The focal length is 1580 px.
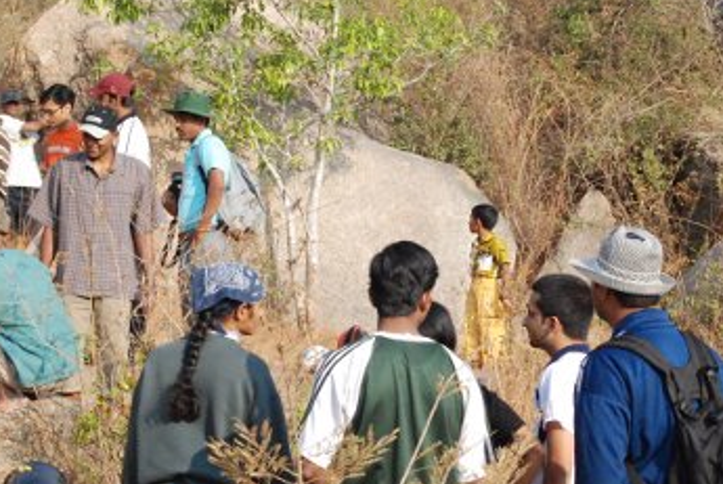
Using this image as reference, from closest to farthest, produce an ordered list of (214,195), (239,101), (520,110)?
(214,195) → (239,101) → (520,110)

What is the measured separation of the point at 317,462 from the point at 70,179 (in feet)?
13.0

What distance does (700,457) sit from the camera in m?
4.03

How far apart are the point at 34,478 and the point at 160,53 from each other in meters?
5.39

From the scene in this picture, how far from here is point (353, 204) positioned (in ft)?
37.8

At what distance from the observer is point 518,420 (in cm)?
476

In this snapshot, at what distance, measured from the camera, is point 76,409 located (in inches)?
263

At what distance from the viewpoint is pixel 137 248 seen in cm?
804

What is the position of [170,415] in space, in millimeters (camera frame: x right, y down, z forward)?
(-541, 493, 4453)

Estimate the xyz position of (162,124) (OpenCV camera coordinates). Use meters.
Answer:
(-1.54, -0.91, 12.25)

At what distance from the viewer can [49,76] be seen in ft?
41.7

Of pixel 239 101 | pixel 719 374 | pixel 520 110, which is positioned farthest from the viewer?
pixel 520 110

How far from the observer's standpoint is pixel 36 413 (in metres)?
6.60

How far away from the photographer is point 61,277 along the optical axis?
7794mm

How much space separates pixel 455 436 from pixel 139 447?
3.05 feet

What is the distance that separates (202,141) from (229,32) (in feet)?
8.89

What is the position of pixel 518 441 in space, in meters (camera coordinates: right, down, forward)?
(0.45, 0.58, 4.55)

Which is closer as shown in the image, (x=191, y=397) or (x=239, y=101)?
(x=191, y=397)

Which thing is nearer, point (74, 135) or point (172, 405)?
point (172, 405)

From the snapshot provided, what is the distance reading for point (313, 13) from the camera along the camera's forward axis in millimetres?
11107

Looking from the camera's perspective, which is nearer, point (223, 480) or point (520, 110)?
point (223, 480)

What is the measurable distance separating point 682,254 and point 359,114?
281cm

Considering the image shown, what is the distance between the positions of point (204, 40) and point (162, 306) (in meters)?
4.07
